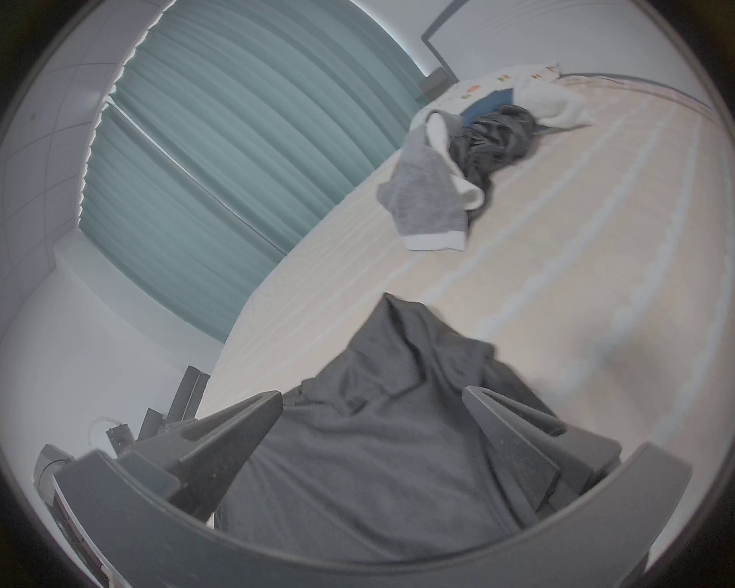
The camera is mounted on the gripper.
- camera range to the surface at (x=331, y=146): 115.8 cm.
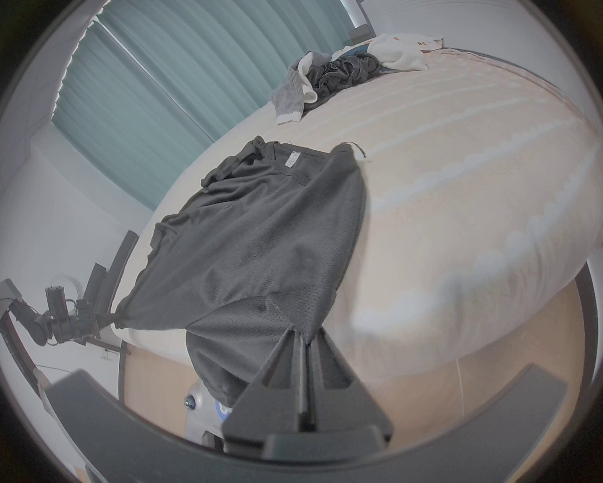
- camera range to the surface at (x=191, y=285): 17.9 cm.
